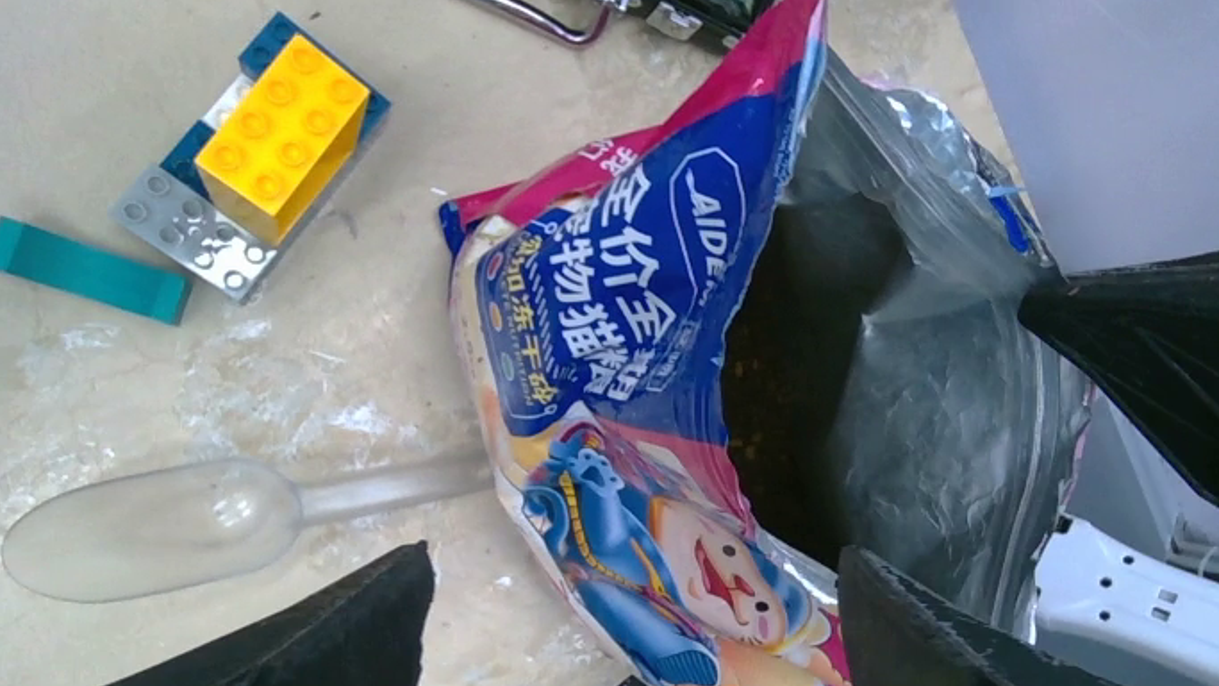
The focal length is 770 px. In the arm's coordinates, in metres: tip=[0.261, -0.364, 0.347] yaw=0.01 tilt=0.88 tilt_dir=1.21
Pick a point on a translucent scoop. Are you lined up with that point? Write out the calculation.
Translucent scoop: pixel (141, 535)
Going straight down, the gripper lands at: (427, 452)
Error right in the image ≈ -0.143 m
Error up in the image ≈ -0.041 m
Image right, in the arm's axes = (cos(yaw), sin(yaw)) = (cos(0.01), sin(0.01)) = (1.000, 0.010)
Image up, in the arm's axes = (-sin(yaw), cos(yaw)) = (-0.010, 1.000)
Move = error right × image right + error up × image up = -0.143 × (1.000, 0.010) + (-0.041) × (-0.010, 1.000) = (-0.143, -0.042) m
Goal = tip + move = (0.261, -0.364) + (-0.143, -0.042) = (0.118, -0.406) m
Length of the move = √((-0.143)² + (-0.042)²) = 0.149 m
Lined up (within 0.02 m)? 0.149 ≥ 0.02, so no
